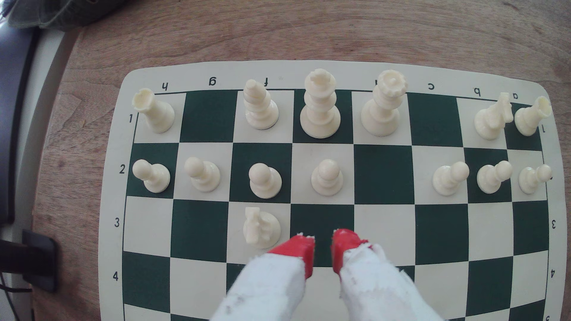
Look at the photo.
From where the picture was taken, pixel 114,190 is about 22.5 centimetres away.
Looking at the cream knight at 261,228 and pixel 144,185, what sits nearer the lens is the cream knight at 261,228.
Pixel 128,144 sits 23.3 centimetres from the camera.
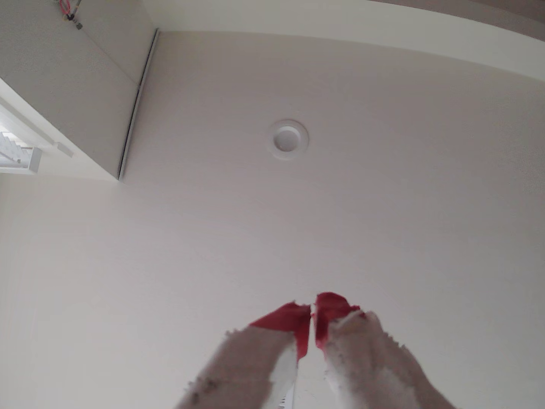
From where the picture was taken, pixel 494,27 is about 89.3 centimetres away.
Looking at pixel 418,316 and pixel 36,201, what sits nearer the lens is pixel 418,316.
The ceiling at 364,216 sits 96.6 centimetres from the camera.
